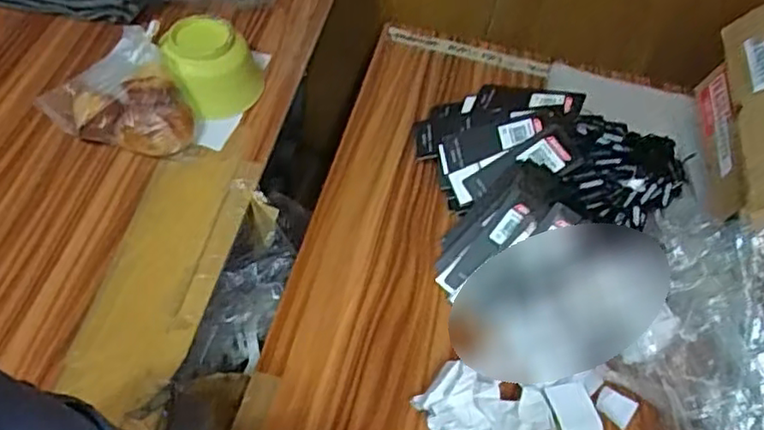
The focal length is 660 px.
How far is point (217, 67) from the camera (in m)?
0.710
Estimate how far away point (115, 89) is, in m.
0.662
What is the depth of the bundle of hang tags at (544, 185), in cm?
67.3
